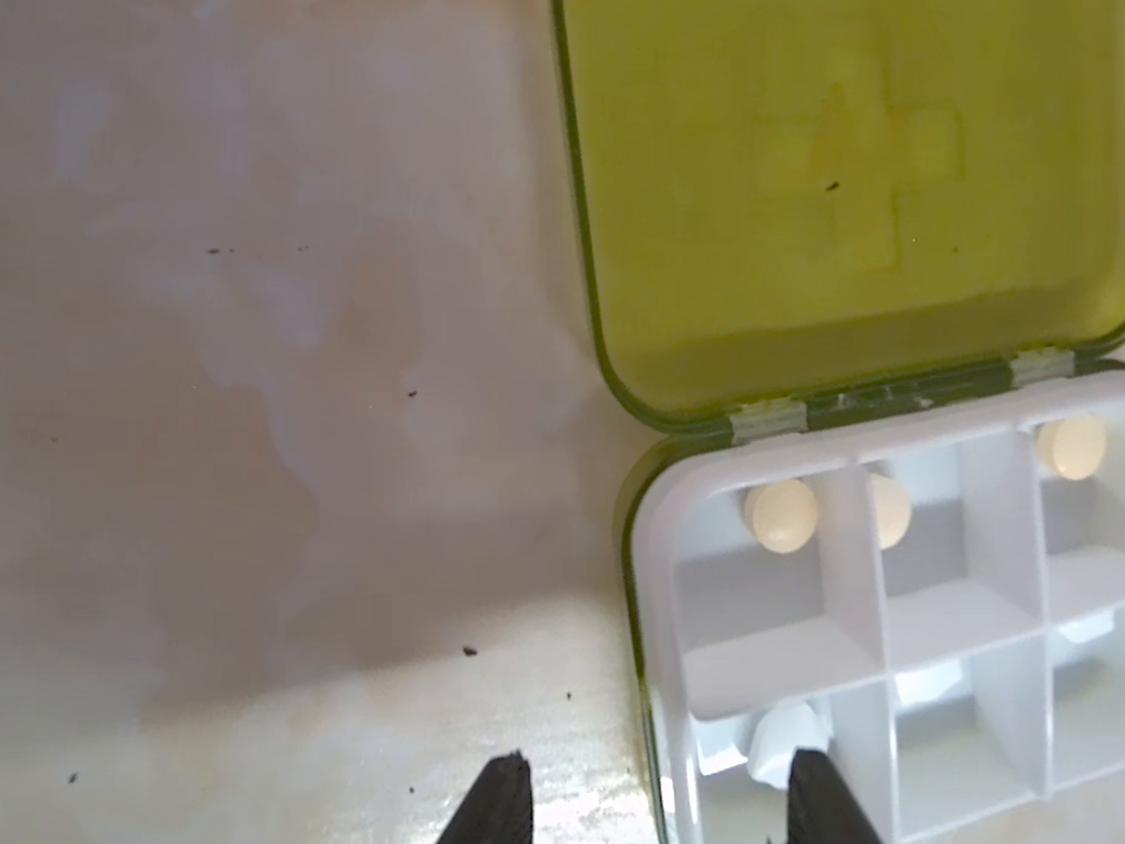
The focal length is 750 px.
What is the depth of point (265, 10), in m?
0.098
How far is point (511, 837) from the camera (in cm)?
8.4
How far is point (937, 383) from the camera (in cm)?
12.3
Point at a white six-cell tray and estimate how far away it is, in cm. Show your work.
Location: (985, 705)
Edge pixels: (874, 421), (957, 827)
Apparent span = √((957 - 874)² + (827 - 421)²) = 414 px
Physical span ≈ 6.5 cm
Depth = focal length × physical span / apparent span = 750 × 6.5 / 414 = 11.8 cm
